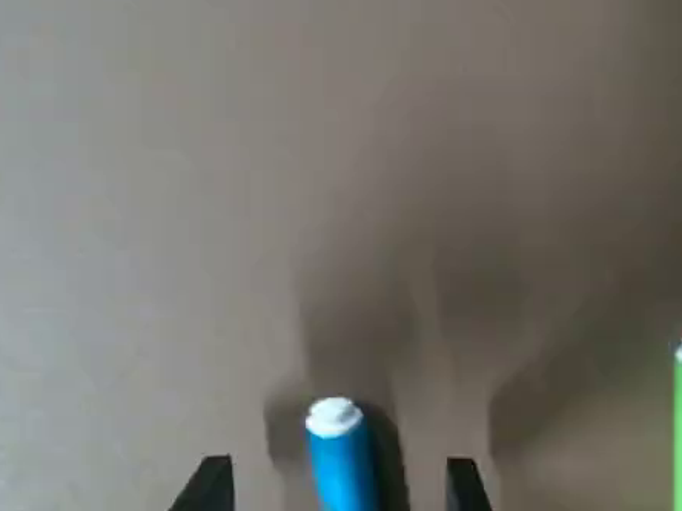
Question: Judging from the image, how far is the spot at (28, 269) from the spot at (80, 447)? Measure in centimetres.
Answer: That's roughly 5.1 centimetres.

Question: How far is the spot at (413, 34) from where the picture was taken? Measure in centimetres.
Answer: It's about 14.9 centimetres away.

Question: Depth reading at the spot at (426, 29)? Measure in centimetres.
Answer: That's 14.9 centimetres.

Question: Depth of the spot at (9, 186) from the viewer? Measure in centimetres.
Answer: 15.8 centimetres from the camera.

